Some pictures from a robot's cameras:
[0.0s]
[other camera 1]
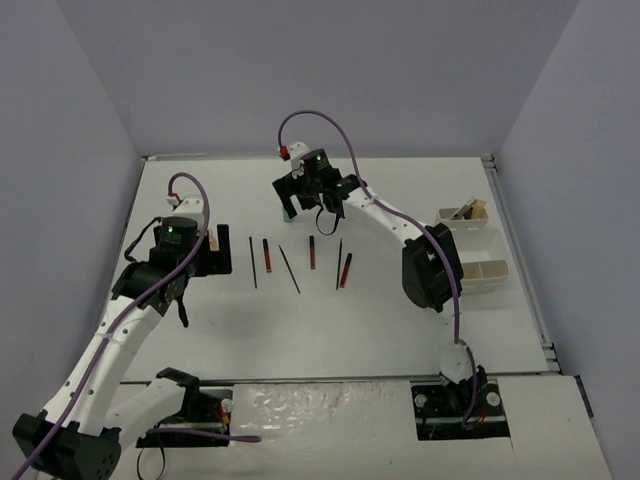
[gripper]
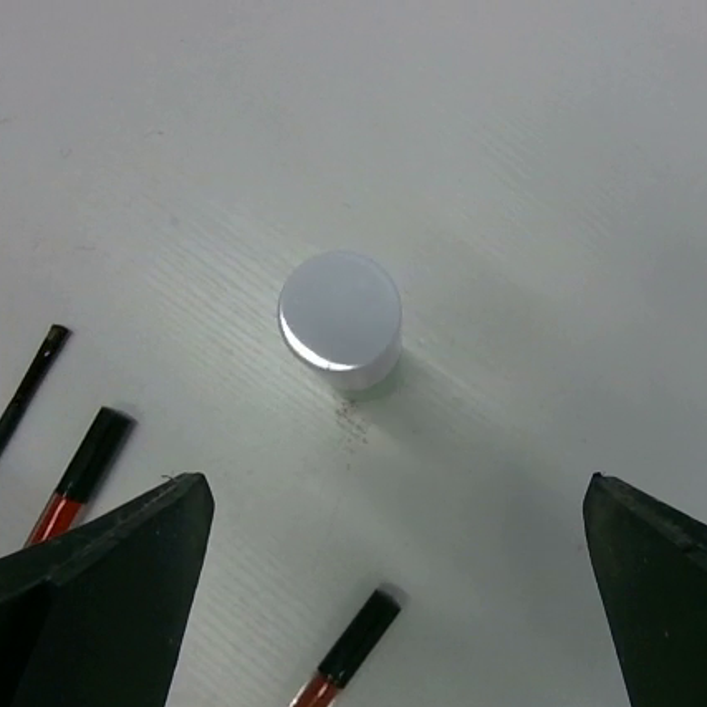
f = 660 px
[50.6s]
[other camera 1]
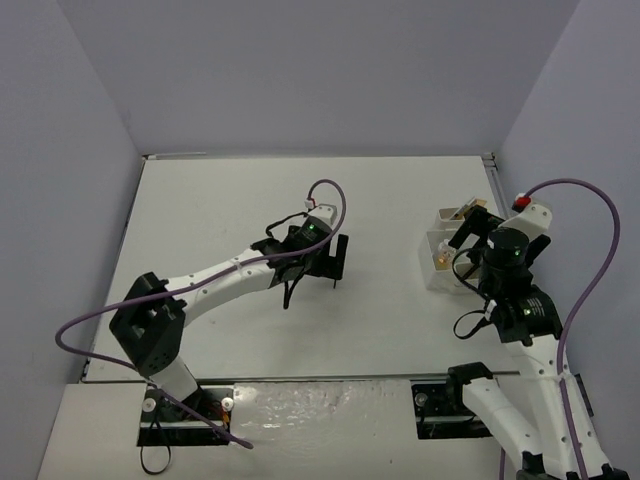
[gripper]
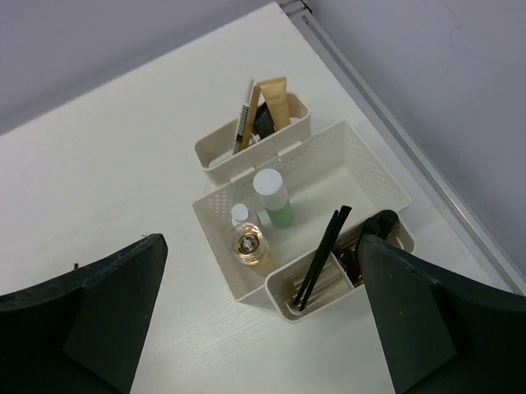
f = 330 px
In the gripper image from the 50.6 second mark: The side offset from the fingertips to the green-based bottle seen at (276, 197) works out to 1.6 cm right.
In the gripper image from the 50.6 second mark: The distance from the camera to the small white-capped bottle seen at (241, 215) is 32.8 cm.
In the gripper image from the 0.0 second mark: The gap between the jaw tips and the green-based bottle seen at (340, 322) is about 4.1 cm.
